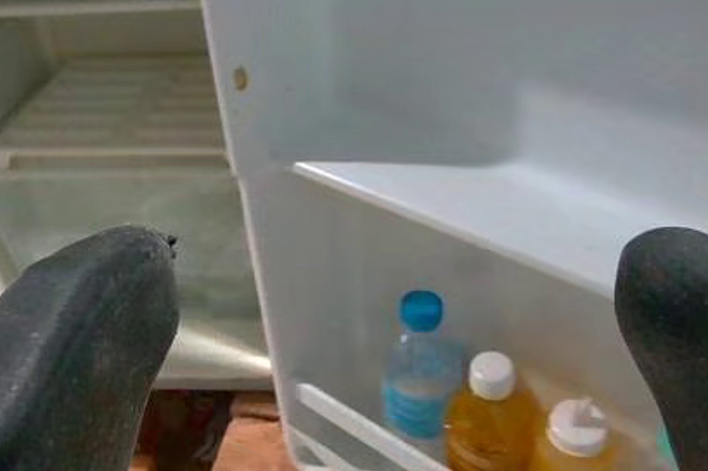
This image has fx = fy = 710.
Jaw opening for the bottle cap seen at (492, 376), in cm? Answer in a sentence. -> The bottle cap seen at (492, 376) is approximately 3.1 centimetres in width.
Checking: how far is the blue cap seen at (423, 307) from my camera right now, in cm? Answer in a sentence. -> Measured from the camera, the blue cap seen at (423, 307) is 51.3 centimetres away.
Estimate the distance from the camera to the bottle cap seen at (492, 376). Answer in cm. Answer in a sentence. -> The depth of the bottle cap seen at (492, 376) is 48.8 centimetres.
